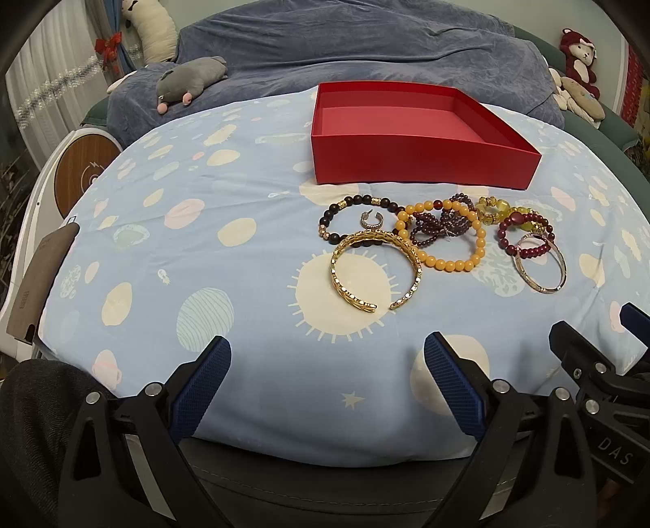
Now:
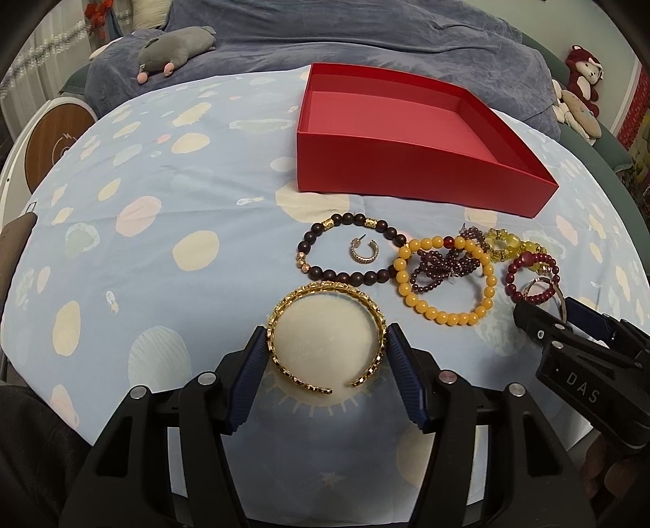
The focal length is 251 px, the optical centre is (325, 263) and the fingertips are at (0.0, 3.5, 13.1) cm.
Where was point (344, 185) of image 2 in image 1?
[354, 175]
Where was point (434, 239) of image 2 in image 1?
[425, 203]
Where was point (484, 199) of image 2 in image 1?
[475, 176]
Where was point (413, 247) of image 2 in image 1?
[409, 211]
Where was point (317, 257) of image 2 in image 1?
[334, 228]
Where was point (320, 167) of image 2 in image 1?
[334, 163]
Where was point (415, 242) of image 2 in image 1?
[410, 207]
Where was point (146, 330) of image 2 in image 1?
[194, 292]
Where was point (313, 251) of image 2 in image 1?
[332, 225]
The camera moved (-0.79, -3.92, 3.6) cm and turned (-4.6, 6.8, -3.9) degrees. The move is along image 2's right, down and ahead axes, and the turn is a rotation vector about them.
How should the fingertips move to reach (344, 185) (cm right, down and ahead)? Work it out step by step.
Match in image 1: (354, 175)
Lens distortion: too large to triangulate
Depth by eye ≈ 17.4 cm
Right of the camera ≈ 1.4 cm
Down from the camera ≈ -5.7 cm
From the fingertips = (right, down, depth) − fingertips = (1.4, -5.7, 17.4) − (0.0, 3.5, 13.1) = (1.4, -9.2, 4.3) cm
If I closed now, would that point be between the fingertips? no
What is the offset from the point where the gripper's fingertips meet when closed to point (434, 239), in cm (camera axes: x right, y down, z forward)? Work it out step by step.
Match in image 1: (425, 203)
Lens distortion: small
Without the rotation = (425, 203) rotated by (4.6, -6.8, 3.9) degrees = (398, 190)
Parallax in y = 190 − 239 = -49 px
Pixels from centre = 190 − 263 = -73 px
Depth = (focal length × move down − pixels from centre × move ahead) / parallax = (251 × (-3.92) − (-73) × 3.6) / (-49) = (-983.92 − (-262.8)) / (-49) = -721.12 / (-49) = 14.7 cm
Right of the camera ≈ 6.9 cm
Down from the camera ≈ -1.5 cm
From the fingertips = (right, down, depth) − fingertips = (6.9, -1.5, 14.7) − (0.0, 3.5, 13.1) = (6.9, -5.0, 1.6) cm
If I closed now, would that point be between the fingertips? no
